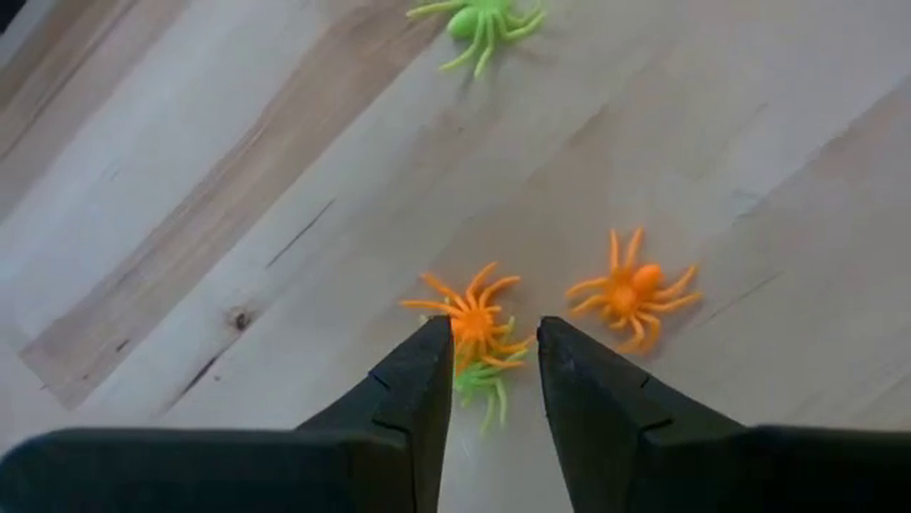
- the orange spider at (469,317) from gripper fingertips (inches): 0.6
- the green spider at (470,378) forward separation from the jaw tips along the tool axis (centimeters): 1.0
